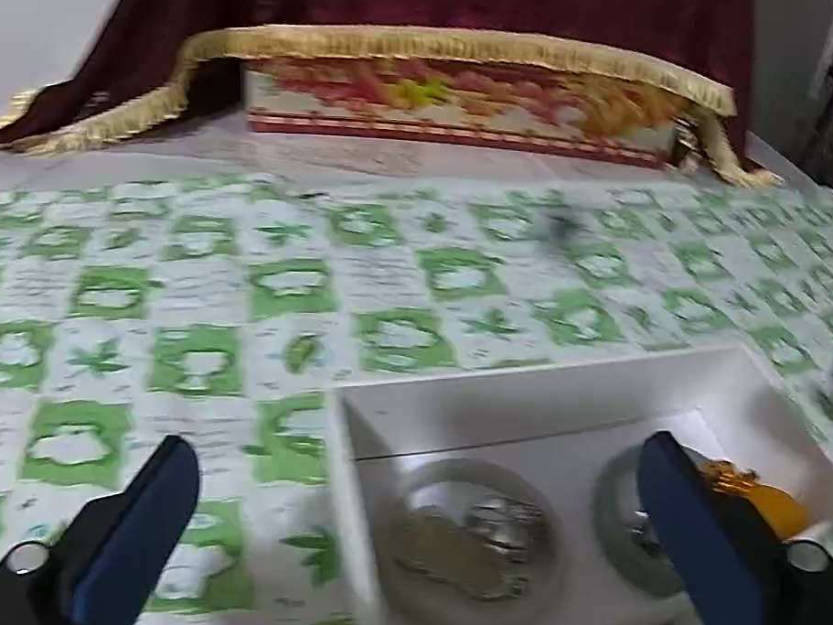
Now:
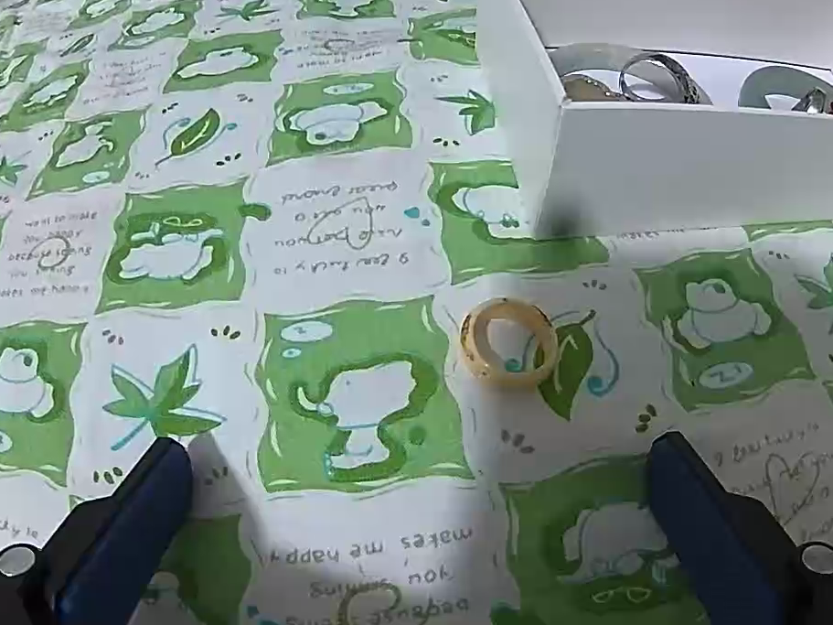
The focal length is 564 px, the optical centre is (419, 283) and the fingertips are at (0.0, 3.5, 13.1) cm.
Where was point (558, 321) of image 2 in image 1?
out of view
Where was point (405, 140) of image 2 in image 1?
[249, 601]
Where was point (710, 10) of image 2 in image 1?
[564, 403]
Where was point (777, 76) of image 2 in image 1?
[632, 468]
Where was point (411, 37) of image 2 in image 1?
[259, 442]
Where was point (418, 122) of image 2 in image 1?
[261, 576]
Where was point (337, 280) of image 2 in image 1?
out of view
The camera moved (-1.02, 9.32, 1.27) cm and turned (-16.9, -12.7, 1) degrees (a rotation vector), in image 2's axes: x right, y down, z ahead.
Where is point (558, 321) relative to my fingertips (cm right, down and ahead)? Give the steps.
Match in image 1: out of view, so can't triangulate
Estimated depth ≈ 13.2 cm
Right of the camera = (x − centre x) × depth ÷ focal length = (558 − 419) × 13.2 ÷ 564 = 3.3 cm
Down from the camera = (y − centre y) × depth ÷ focal length = (321 − 283) × 13.2 ÷ 564 = 0.9 cm
From the fingertips = (right, down, depth) − fingertips = (3.3, 0.9, 13.2) − (0.0, 3.5, 13.1) = (3.3, -2.6, 0.1) cm
Is that point where the fingertips would close? no
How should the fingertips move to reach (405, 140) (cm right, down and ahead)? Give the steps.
Match in image 1: (249, 601)
Lens distortion: too large to triangulate
Estimated depth ≈ 16.8 cm
Right of the camera = (x − centre x) × depth ÷ focal length = (405 − 419) × 16.8 ÷ 564 = -0.4 cm
Down from the camera = (y − centre y) × depth ÷ focal length = (140 − 283) × 16.8 ÷ 564 = -4.3 cm
From the fingertips = (right, down, depth) − fingertips = (-0.4, -4.3, 16.8) − (0.0, 3.5, 13.1) = (-0.4, -7.8, 3.7) cm
Is that point where the fingertips would close? no
